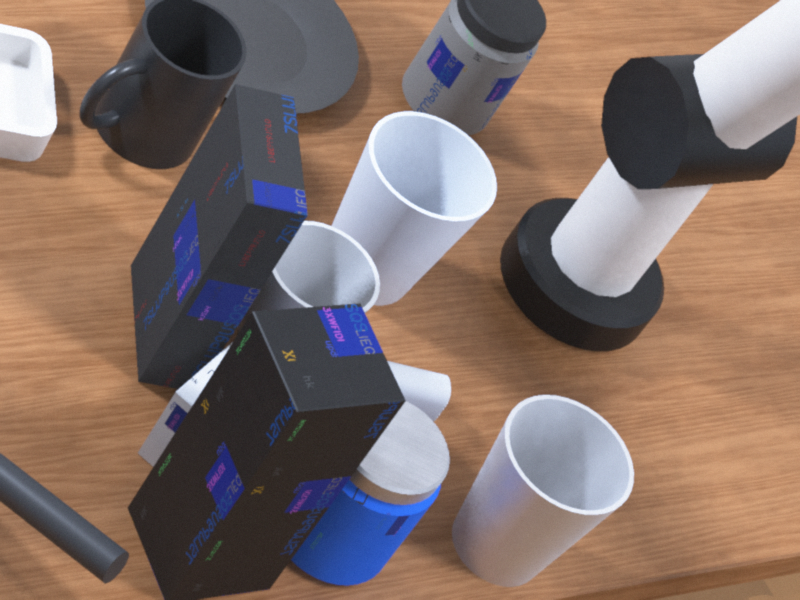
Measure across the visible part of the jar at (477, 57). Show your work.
True size ~ 6.8 cm
Edge pixels: (433, 28), (515, 81)
Size in pixels = sqrt((515 - 433)**2 + (81 - 28)**2) = 98 px
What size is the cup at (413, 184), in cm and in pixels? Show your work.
True size ~ 10.3 cm
Edge pixels: (357, 242), (464, 133)
Size in pixels = sqrt((464 - 357)**2 + (242 - 133)**2) = 153 px
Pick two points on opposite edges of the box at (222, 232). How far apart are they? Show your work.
True size ~ 19.9 cm
Edge pixels: (138, 380), (294, 109)
Size in pixels = sqrt((294 - 138)**2 + (380 - 109)**2) = 313 px
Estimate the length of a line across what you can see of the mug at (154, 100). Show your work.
True size ~ 11.5 cm
Edge pixels: (118, 153), (218, 10)
Size in pixels = sqrt((218 - 118)**2 + (153 - 10)**2) = 174 px
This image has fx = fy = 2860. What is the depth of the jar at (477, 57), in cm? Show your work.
Distance from the camera = focal length * true size / size in pixels = 2860 * 6.8 / 98 = 198.4 cm
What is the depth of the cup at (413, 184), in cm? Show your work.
Distance from the camera = focal length * true size / size in pixels = 2860 * 10.3 / 153 = 192.5 cm
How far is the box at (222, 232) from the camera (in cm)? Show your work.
Distance from the camera = focal length * true size / size in pixels = 2860 * 19.9 / 313 = 181.8 cm
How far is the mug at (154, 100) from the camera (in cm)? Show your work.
Distance from the camera = focal length * true size / size in pixels = 2860 * 11.5 / 174 = 189.0 cm
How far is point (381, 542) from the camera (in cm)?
170.2
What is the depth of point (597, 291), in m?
1.95
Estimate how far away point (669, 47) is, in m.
2.21
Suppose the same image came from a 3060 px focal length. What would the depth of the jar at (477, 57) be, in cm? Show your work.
Distance from the camera = focal length * true size / size in pixels = 3060 * 6.8 / 98 = 212.3 cm
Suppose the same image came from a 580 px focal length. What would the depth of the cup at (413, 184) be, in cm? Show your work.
Distance from the camera = focal length * true size / size in pixels = 580 * 10.3 / 153 = 39.0 cm
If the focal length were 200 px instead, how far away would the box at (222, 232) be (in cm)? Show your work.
Distance from the camera = focal length * true size / size in pixels = 200 * 19.9 / 313 = 12.7 cm
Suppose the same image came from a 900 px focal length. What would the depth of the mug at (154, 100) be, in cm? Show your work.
Distance from the camera = focal length * true size / size in pixels = 900 * 11.5 / 174 = 59.5 cm
